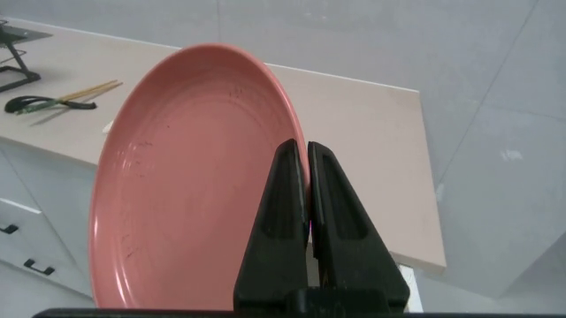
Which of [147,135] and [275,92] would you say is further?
[147,135]

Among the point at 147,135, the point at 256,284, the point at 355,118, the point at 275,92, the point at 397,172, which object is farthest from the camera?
the point at 355,118

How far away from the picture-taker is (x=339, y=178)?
95 mm

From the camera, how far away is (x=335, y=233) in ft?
0.254

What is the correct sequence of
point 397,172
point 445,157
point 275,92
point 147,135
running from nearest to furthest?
point 275,92
point 147,135
point 397,172
point 445,157

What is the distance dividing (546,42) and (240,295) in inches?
36.67

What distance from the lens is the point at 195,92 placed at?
0.172 metres

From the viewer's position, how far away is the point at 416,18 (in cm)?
72.8

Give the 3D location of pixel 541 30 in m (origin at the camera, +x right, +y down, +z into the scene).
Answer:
(0.605, -0.291, 0.667)

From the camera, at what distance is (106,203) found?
0.609 ft

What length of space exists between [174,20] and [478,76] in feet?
3.001

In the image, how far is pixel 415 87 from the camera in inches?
32.31

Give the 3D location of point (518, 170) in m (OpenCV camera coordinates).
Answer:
(0.715, 0.047, 0.861)

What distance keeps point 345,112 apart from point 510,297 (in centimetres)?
111.5

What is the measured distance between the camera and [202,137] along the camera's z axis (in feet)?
0.556

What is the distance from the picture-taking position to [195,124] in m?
0.173

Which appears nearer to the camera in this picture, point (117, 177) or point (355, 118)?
point (117, 177)

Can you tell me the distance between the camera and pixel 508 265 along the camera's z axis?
3.492ft

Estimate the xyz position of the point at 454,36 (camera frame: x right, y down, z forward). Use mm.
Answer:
(436, -301, 725)

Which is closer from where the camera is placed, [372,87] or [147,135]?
[147,135]

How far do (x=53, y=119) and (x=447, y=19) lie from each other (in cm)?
91.7

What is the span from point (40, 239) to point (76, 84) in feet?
1.494

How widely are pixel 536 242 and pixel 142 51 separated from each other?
1458mm
